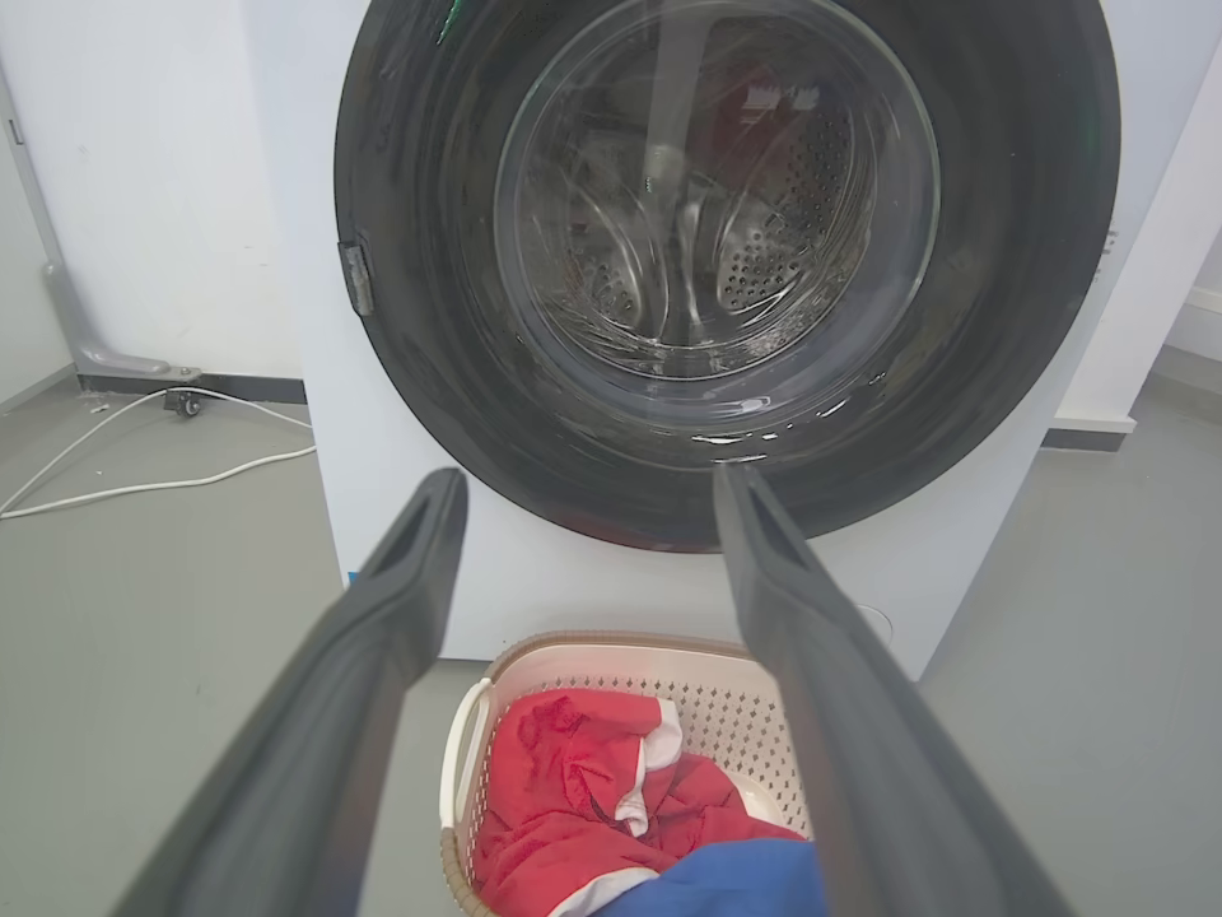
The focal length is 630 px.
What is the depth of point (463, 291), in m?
0.443
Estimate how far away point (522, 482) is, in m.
0.497
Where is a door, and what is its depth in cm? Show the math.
Position in the image: (420, 203)
Opposite edges: (345, 276), (1088, 276)
Span in pixels = 1088 − 345 = 743 px
Physical span ≈ 48.8 cm
Distance = focal length × physical span ÷ span in pixels = 630 × 48.8 ÷ 743 = 41.4 cm
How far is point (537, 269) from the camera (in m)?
0.479
